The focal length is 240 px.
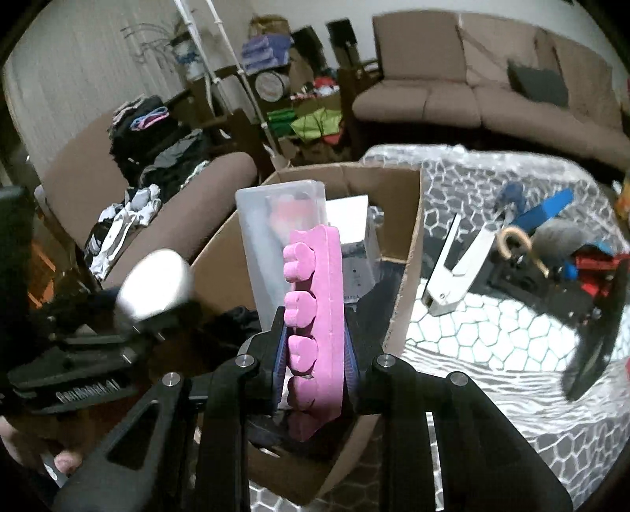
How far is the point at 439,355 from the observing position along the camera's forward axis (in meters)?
0.230

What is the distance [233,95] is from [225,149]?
776 millimetres

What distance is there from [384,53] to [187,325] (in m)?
1.726

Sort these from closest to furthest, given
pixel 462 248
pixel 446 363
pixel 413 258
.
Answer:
pixel 413 258 → pixel 446 363 → pixel 462 248

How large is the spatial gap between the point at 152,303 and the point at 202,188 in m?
0.689

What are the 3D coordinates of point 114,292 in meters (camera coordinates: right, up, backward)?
(-0.163, -0.031, -0.148)

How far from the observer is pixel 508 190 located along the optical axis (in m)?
0.295

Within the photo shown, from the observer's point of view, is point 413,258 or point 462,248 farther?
point 462,248

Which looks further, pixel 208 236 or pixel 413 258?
pixel 208 236

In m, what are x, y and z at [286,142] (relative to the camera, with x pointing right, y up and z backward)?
(-0.180, 0.754, -1.523)

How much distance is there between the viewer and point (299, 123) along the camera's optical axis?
4.135ft

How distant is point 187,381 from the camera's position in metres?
0.068

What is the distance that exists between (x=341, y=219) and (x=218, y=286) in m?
0.149

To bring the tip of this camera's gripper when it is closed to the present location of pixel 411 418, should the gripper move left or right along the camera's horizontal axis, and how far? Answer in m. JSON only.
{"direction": "right", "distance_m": 0.025}

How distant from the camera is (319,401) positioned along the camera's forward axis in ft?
0.299

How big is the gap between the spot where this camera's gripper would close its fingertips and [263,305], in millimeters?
118

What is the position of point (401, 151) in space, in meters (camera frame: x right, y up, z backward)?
(0.210, 0.243, -0.519)

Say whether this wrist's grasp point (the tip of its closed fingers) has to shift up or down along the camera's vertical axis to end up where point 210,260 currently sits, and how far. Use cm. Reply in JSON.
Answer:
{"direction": "up", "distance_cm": 2.9}

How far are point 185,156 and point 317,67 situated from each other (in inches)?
52.67

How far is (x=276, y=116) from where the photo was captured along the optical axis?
1416 mm

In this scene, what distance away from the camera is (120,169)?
0.754 meters

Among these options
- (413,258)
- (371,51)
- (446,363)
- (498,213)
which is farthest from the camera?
(371,51)

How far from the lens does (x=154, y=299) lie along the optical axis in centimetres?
12.3

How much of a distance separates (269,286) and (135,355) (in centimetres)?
15.3

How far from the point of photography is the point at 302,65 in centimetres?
135.8

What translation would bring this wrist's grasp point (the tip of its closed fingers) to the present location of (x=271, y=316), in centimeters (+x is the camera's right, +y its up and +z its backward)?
(-4.3, -2.6, -10.7)

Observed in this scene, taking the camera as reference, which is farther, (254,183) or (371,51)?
(371,51)
